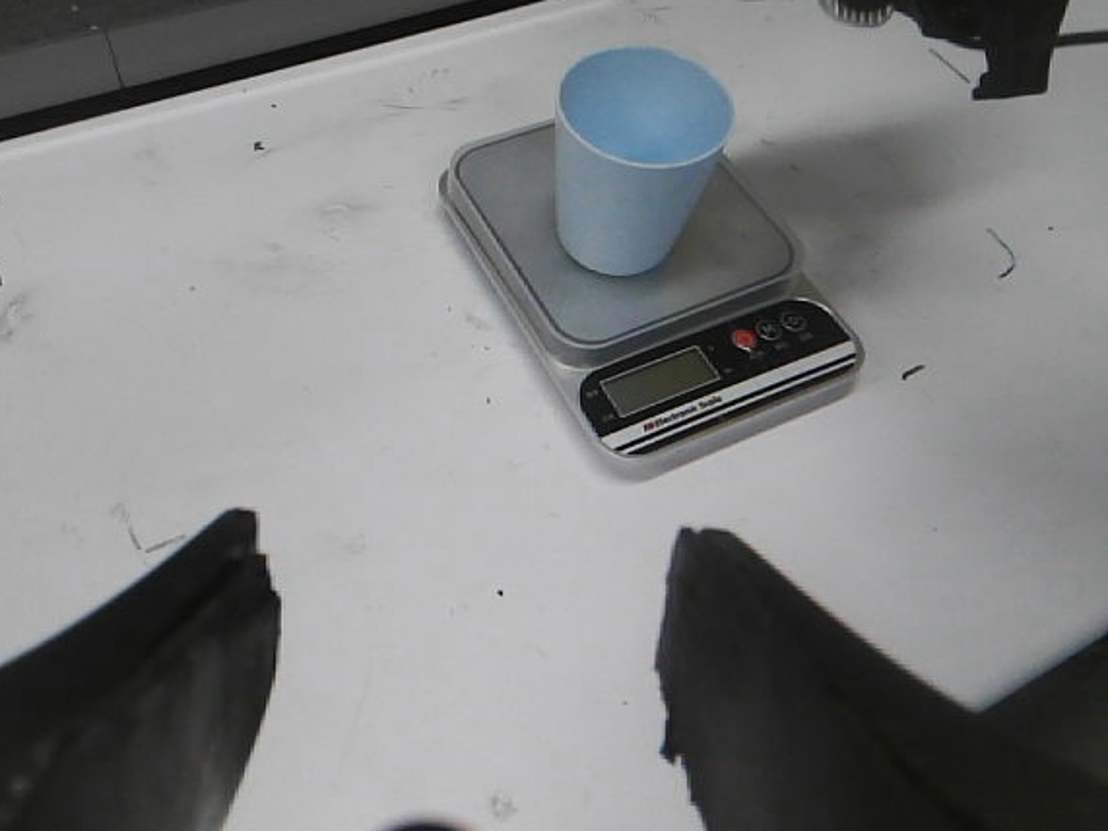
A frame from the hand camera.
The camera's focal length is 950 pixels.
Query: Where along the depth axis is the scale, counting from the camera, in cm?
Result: 44.8
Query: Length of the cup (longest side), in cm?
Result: 9.9
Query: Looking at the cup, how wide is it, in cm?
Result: 6.8
